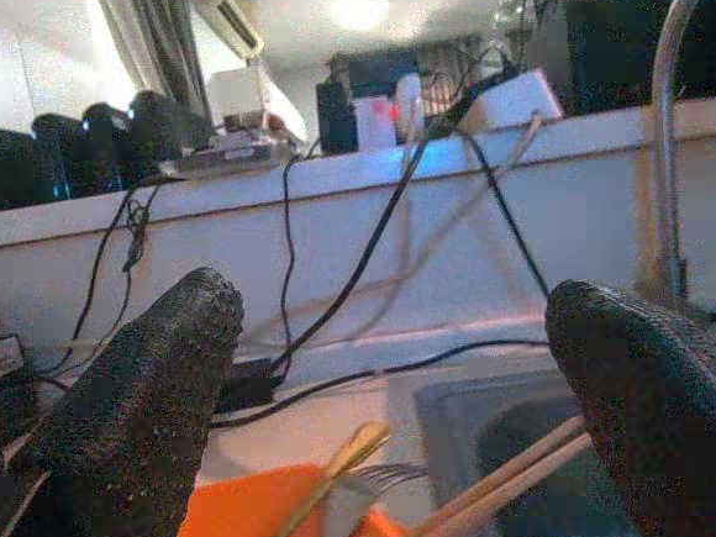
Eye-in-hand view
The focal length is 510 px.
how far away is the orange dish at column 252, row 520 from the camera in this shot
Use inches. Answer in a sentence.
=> From where the picture was taken, the orange dish at column 252, row 520 is about 9.7 in away.
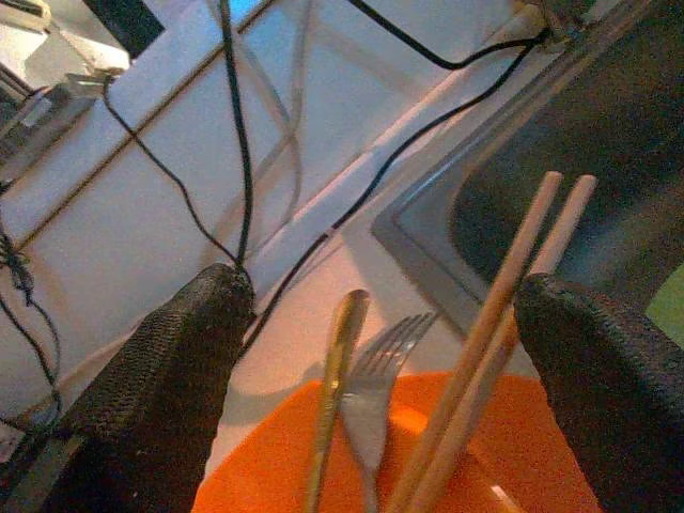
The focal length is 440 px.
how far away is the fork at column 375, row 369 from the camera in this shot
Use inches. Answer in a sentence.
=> From where the picture was taken, the fork at column 375, row 369 is about 6.9 in away.
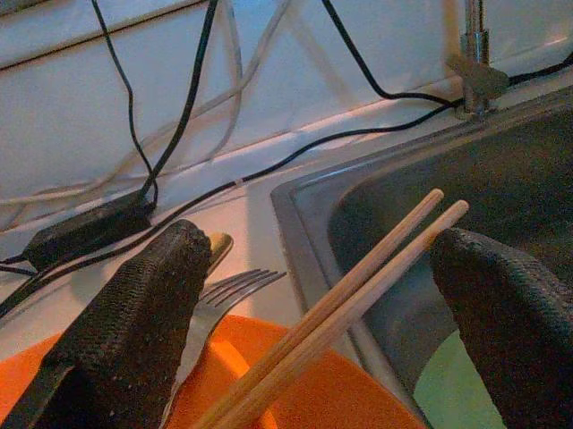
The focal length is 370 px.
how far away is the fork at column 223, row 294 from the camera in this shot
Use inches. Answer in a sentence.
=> From where the picture was taken, the fork at column 223, row 294 is about 6.3 in away.
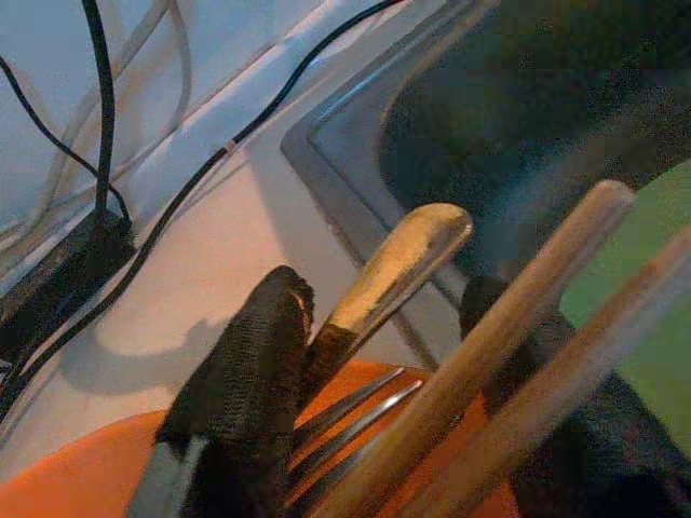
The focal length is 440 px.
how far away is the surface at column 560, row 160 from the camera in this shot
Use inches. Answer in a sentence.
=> From where the picture was taken, the surface at column 560, row 160 is about 15.0 in away.
